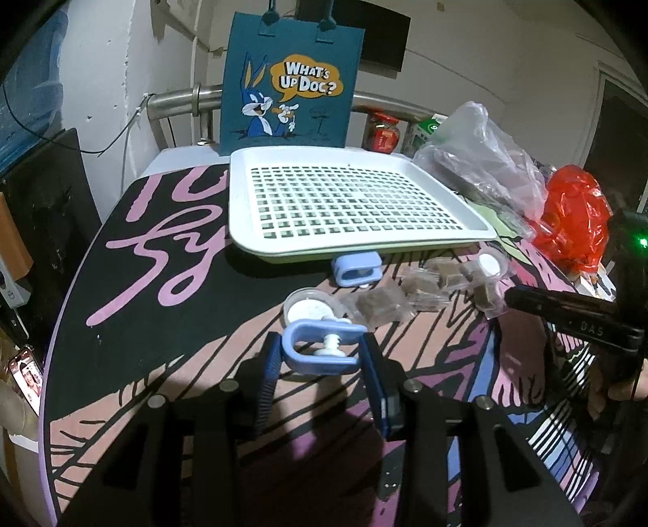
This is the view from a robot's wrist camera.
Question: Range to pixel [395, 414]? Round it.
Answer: Looks like 7 cm.

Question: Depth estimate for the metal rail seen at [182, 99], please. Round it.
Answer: Roughly 36 cm from the viewpoint.

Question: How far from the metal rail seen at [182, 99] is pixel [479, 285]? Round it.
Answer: About 61 cm, straight-line.

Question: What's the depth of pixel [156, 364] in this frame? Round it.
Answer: The depth is 13 cm.

